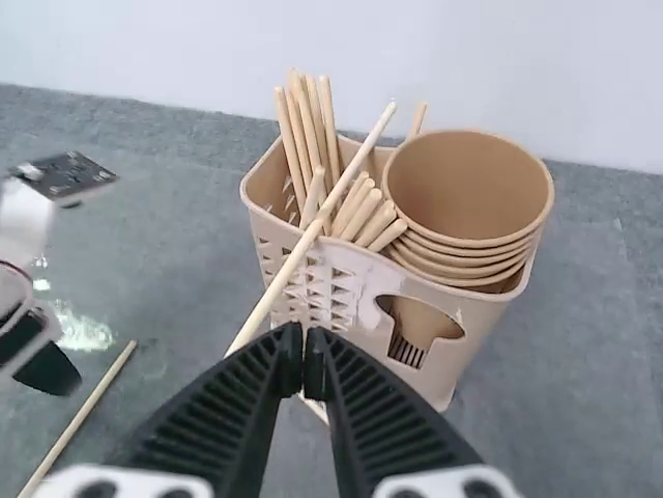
[request] Does the camera see the basket @ <342, 285> from a shorter distance than point <50, 112>? Yes or no?
[reply] Yes.
[request] Could you estimate how far point <595, 35> is from the camera?
[reply] Approximately 40.8 centimeters.
[request] Check whether point <526, 255> lies at a greater depth than point <612, 92>. Yes or no?
[reply] No.
[request] Give me the range from the camera to point <230, 95>.
[reply] Approximately 52.2 centimeters.
